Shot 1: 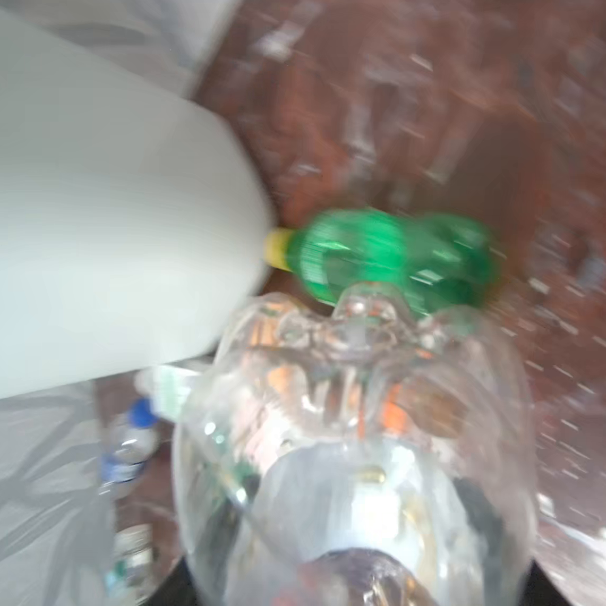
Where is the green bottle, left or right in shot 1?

right

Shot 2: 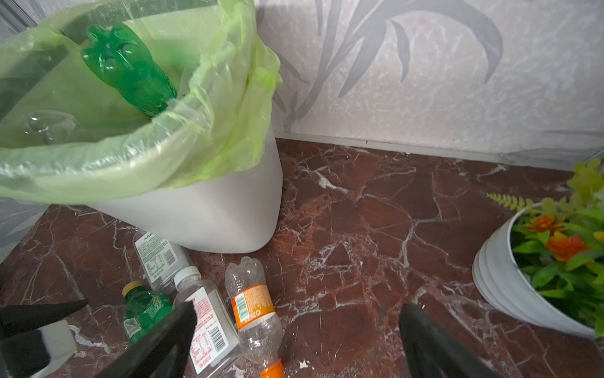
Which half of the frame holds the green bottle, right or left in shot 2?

left

